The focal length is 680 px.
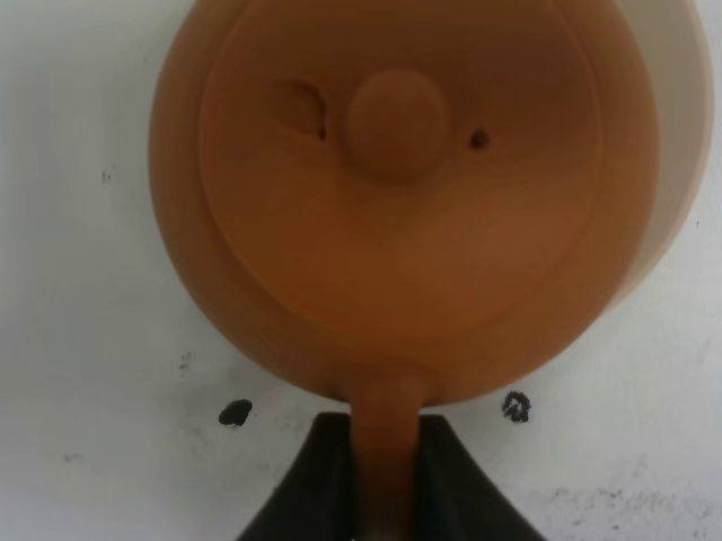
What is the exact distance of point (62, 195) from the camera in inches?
6.79

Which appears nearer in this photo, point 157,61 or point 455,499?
point 455,499

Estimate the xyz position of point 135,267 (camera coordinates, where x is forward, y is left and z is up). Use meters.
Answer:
(0.174, 0.059, 0.002)

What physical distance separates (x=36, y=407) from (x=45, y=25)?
0.319 ft

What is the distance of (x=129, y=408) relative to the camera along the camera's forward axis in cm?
18.0

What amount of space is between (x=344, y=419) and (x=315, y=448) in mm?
11

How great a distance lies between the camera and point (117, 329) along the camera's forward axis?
177 mm

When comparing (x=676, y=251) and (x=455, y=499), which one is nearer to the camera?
(x=455, y=499)

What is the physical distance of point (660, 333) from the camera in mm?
158

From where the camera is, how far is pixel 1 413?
18.4 cm

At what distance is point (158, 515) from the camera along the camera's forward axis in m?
0.182

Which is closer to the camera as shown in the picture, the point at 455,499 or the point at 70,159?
the point at 455,499

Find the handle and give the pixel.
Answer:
(386, 419)

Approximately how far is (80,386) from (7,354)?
0.070 feet

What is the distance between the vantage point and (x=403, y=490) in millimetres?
104

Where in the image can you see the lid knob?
[395, 123]

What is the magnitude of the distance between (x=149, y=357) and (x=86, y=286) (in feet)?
0.079

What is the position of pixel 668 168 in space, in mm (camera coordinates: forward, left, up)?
(152, -66, 23)

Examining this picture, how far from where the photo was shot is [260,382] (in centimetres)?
17.5
